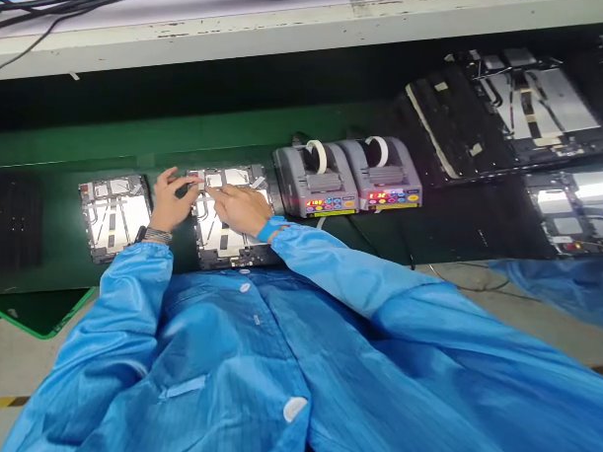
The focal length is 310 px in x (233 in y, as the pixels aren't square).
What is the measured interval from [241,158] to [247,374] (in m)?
0.571

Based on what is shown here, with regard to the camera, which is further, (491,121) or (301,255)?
(491,121)

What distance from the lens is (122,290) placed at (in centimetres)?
41.5

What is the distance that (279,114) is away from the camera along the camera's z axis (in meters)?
0.687

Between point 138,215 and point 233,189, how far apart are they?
0.267 metres

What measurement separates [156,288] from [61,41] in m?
0.425

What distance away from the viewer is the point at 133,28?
0.229 metres

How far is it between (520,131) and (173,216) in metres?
0.545

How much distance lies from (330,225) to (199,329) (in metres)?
0.446

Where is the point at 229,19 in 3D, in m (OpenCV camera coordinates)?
(-0.062, -0.264, 0.254)

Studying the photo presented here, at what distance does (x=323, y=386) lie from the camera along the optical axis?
0.270 metres

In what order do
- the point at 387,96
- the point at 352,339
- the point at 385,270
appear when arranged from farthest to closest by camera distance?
the point at 387,96, the point at 385,270, the point at 352,339

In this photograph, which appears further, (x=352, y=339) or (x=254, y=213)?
(x=254, y=213)

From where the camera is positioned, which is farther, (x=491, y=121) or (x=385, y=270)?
(x=491, y=121)

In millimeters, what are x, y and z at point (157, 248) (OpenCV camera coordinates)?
(-221, 50, 460)

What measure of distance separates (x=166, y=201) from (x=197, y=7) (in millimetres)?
370

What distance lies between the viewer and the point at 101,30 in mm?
221

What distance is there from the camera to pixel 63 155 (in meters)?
0.607

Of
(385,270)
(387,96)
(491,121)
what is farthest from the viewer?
(387,96)

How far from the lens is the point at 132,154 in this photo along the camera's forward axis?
65.3 cm

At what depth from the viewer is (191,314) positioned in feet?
1.380

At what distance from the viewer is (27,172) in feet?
1.711

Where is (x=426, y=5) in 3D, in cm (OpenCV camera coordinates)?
(12.1, -27.9, 30.1)
